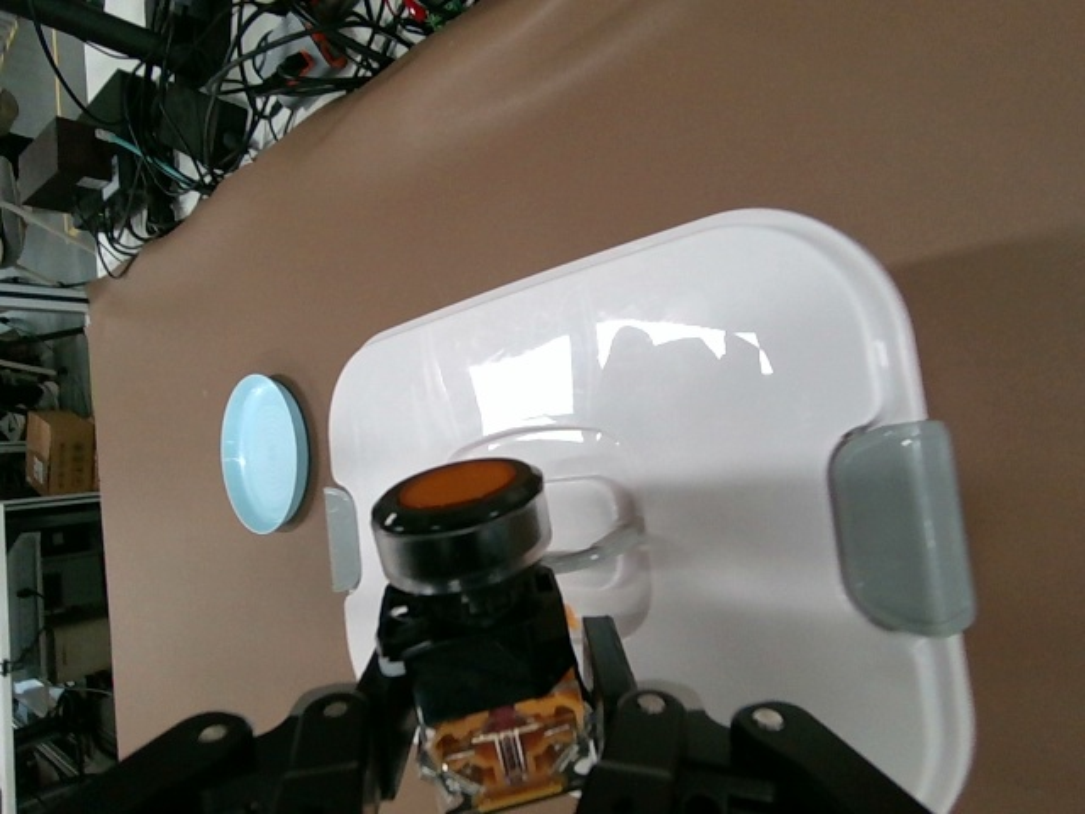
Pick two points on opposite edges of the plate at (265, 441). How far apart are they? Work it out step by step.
Actual size ≈ 18.5 cm
Opposite edges: (264, 377), (264, 533)
Size in pixels = 533 − 377 = 156 px
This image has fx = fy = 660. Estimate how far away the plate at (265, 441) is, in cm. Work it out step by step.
Depth = focal length × actual size ÷ size in pixels = 660 × 18.5 ÷ 156 = 78.3 cm
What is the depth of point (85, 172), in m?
0.99
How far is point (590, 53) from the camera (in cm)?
46.7
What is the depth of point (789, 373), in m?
0.23
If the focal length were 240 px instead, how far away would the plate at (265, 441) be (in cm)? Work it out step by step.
Depth = focal length × actual size ÷ size in pixels = 240 × 18.5 ÷ 156 = 28.5 cm
